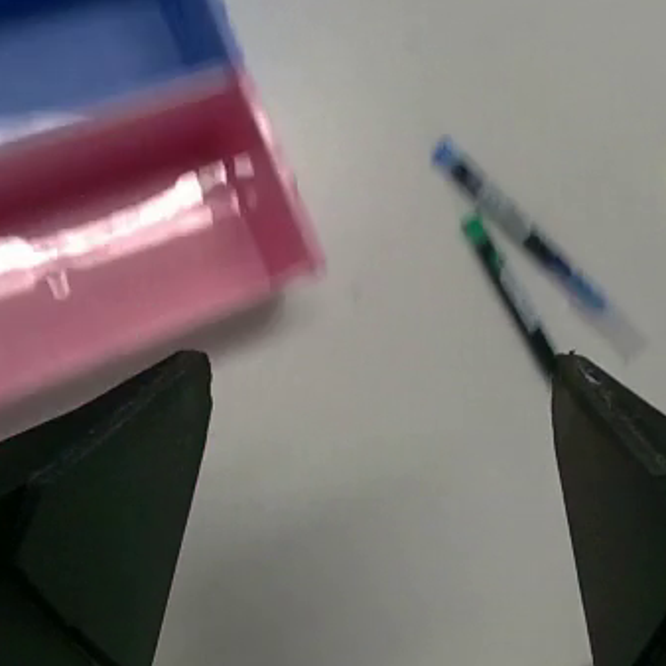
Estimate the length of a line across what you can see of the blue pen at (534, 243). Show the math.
Actual size: about 14.1 cm
Edge pixels: (437, 146), (637, 347)
Size in pixels = sqrt((637 - 437)^2 + (347 - 146)^2) = 284 px
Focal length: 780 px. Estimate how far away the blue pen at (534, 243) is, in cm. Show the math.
Depth = focal length * actual size / size in pixels = 780 * 14.1 / 284 = 38.7 cm
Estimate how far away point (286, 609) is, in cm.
31.8
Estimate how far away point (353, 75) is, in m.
0.352
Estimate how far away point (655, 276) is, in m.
0.393
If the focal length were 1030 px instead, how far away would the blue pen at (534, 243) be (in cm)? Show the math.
Depth = focal length * actual size / size in pixels = 1030 * 14.1 / 284 = 51.1 cm
